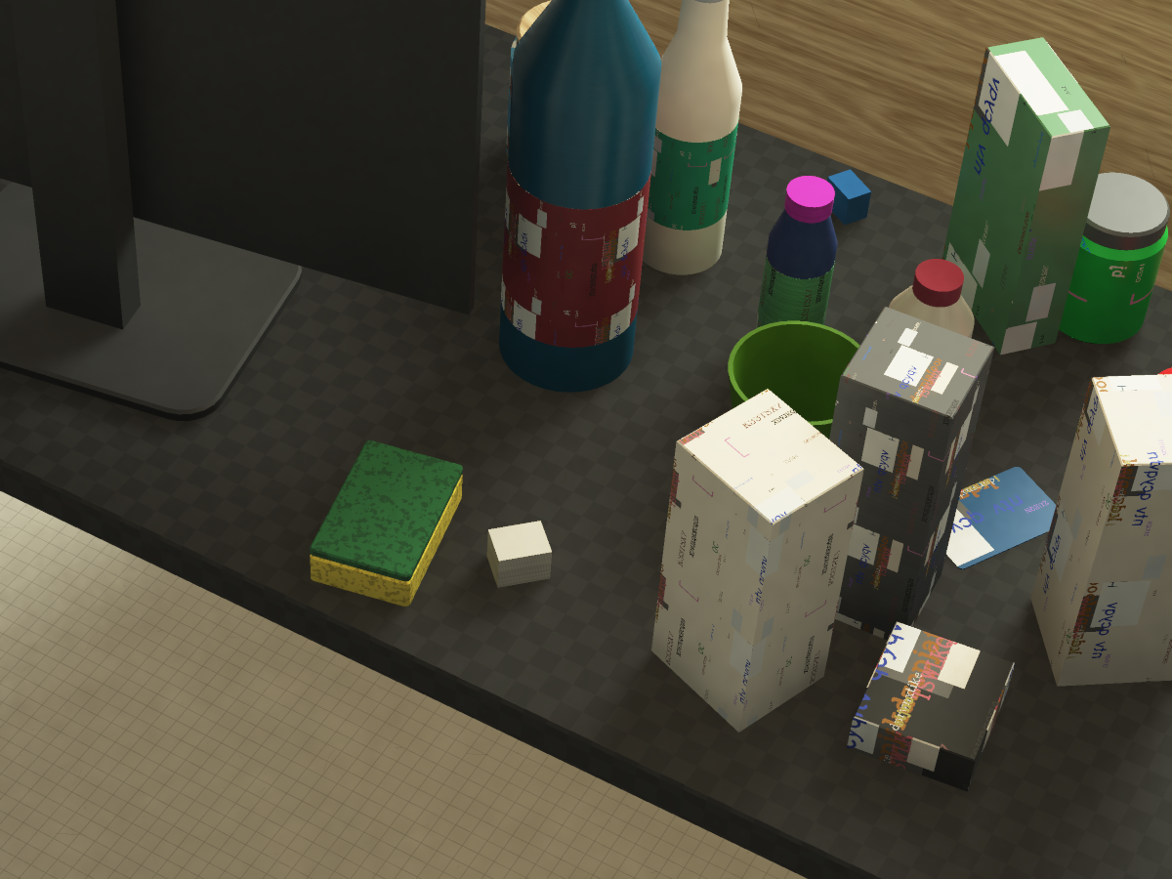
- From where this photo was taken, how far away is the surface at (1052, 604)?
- 1.6 metres
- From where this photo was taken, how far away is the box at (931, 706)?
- 1.5 metres
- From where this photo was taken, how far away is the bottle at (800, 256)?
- 1.7 metres
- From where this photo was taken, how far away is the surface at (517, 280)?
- 1.7 metres
